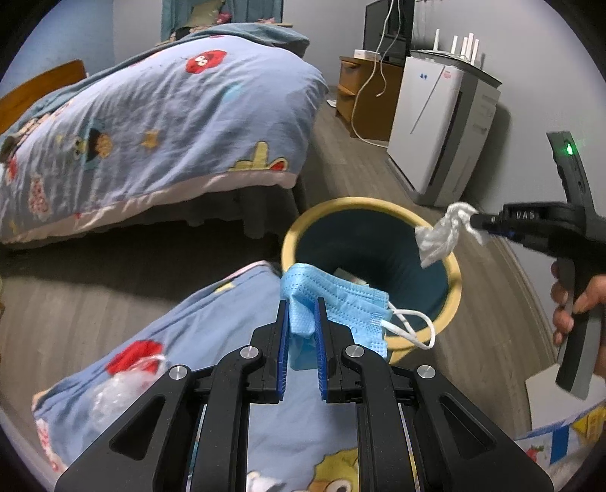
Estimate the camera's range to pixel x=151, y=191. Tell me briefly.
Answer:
Maybe 0.339 meters.
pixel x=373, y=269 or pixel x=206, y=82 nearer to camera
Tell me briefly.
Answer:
Going with pixel x=206, y=82.
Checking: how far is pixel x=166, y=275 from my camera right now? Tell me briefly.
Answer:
About 0.564 meters from the camera.
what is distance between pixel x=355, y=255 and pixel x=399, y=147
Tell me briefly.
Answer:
About 0.731 meters.
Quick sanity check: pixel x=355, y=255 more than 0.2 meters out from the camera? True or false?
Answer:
true
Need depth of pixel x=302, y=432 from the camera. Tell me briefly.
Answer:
Its depth is about 0.183 meters.
